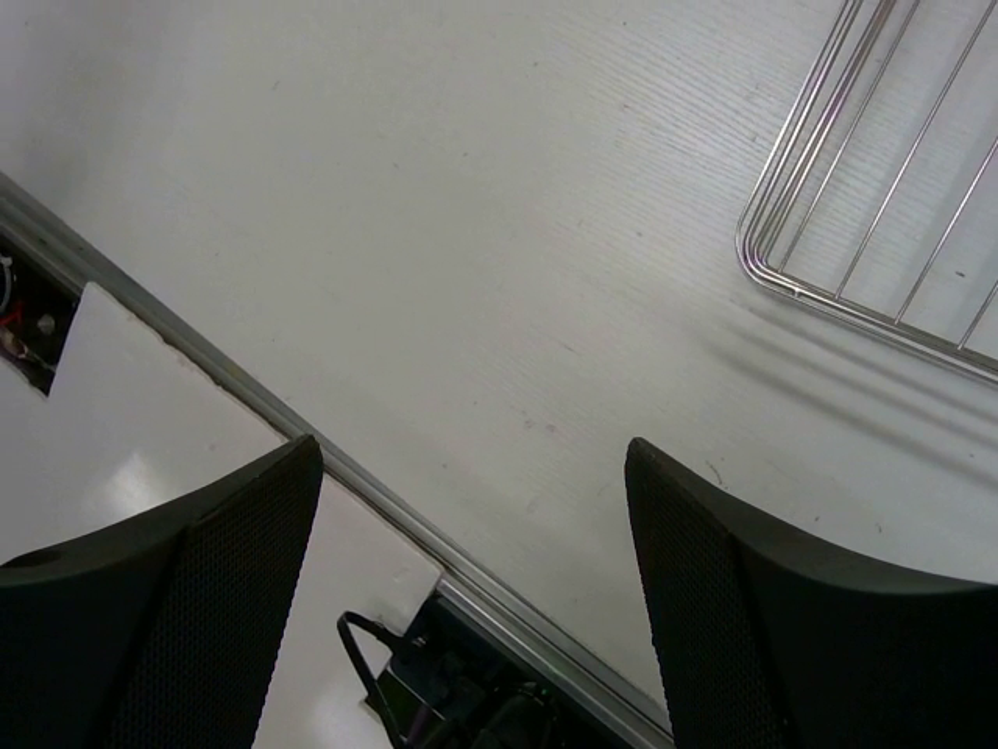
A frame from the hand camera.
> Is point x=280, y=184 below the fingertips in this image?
No.
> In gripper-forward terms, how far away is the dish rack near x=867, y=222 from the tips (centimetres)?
About 19.2 centimeters.
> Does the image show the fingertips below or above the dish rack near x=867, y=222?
Below.
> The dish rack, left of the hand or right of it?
Right.
